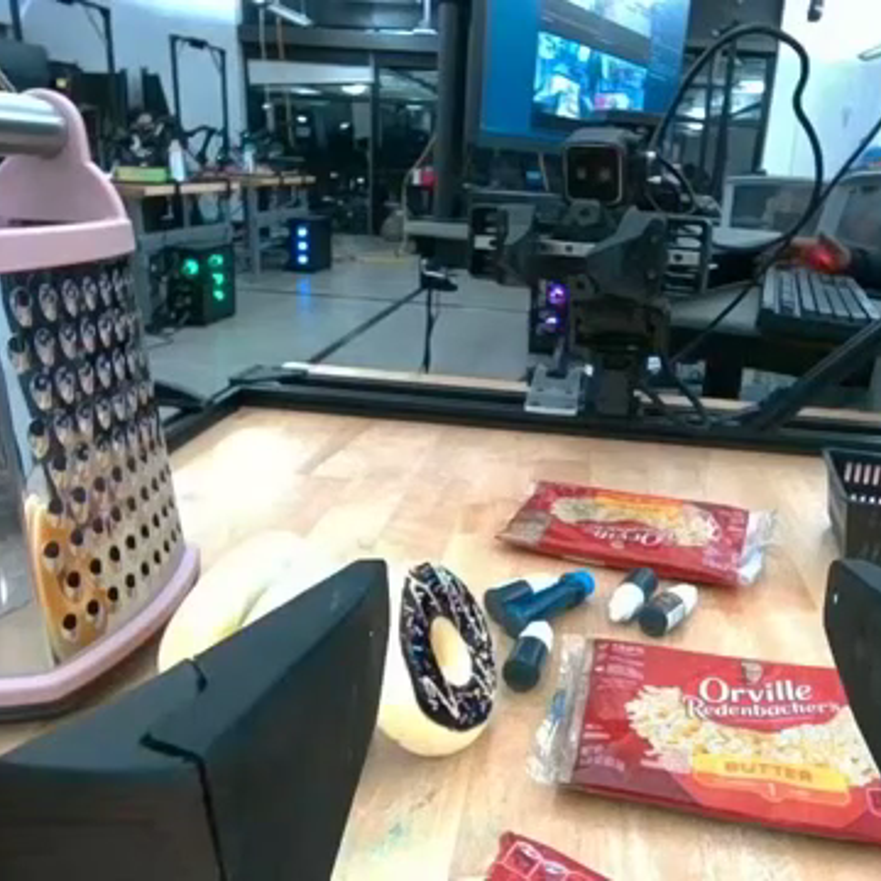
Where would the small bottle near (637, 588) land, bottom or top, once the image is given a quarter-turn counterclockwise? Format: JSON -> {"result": "top"}
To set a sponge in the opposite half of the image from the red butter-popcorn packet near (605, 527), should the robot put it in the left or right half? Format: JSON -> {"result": "left"}
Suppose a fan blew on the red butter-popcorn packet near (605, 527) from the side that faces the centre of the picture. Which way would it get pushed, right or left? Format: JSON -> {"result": "right"}
